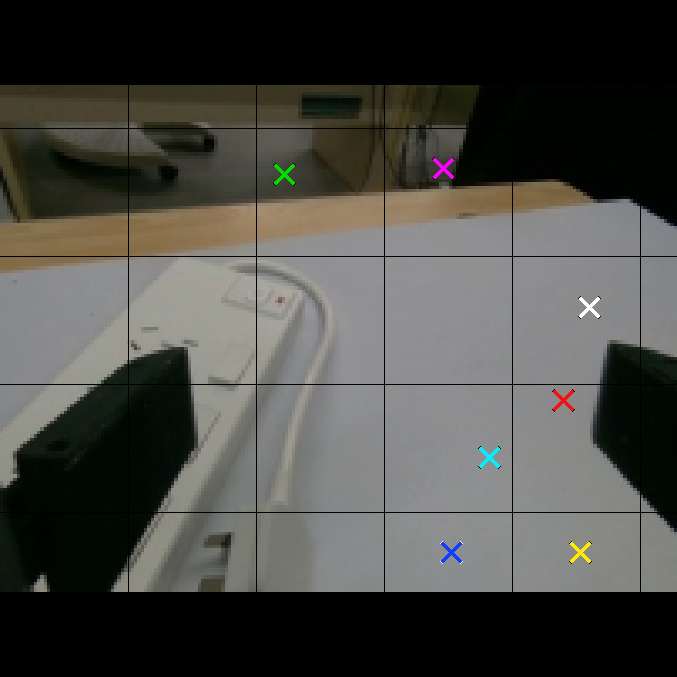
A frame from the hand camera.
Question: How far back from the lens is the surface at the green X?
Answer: 1843 mm

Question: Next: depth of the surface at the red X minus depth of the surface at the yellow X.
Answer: 76 mm

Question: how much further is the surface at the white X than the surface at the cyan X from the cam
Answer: 131 mm

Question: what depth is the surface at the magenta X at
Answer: 1773 mm

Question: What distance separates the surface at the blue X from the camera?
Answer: 208 mm

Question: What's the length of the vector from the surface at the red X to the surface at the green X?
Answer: 1737 mm

